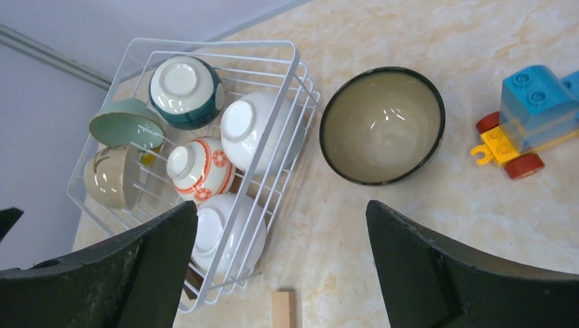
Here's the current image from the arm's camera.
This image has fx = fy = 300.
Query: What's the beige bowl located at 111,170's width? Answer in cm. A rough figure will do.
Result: 8
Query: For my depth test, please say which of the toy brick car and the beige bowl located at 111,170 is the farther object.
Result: beige bowl
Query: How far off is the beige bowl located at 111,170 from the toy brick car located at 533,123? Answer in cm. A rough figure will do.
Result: 51
